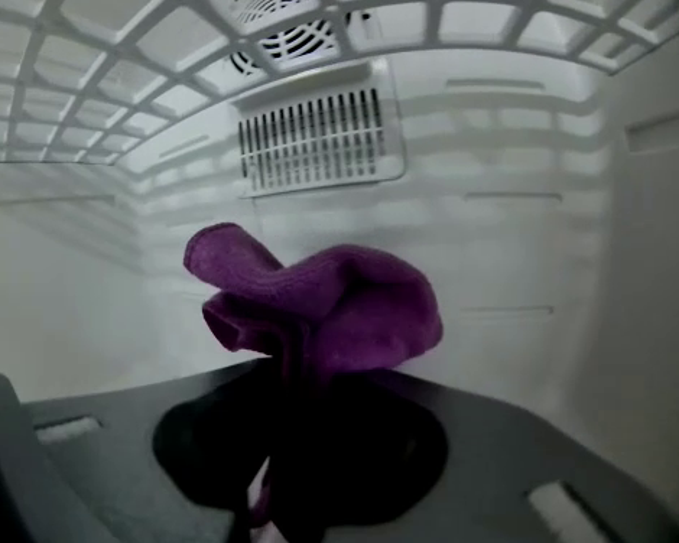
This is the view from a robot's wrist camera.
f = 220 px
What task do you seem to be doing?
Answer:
Wiping the inside of a fridge
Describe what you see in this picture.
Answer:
A dark gripper holds a bunched purple cloth inside a white, fridge-like compartment with a vent on the back wall and a grid-like rack overhead.
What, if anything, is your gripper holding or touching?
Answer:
My gripper is holding a bunched purple cloth.
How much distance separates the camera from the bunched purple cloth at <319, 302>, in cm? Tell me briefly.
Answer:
About 8.5cm from the camera.
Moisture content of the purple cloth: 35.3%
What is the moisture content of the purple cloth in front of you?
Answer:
The purple cloth's moisture content is 35.3%.
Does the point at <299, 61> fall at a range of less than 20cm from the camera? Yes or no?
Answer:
yes
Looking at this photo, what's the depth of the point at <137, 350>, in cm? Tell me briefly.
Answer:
Somewhere near 15.0cm.
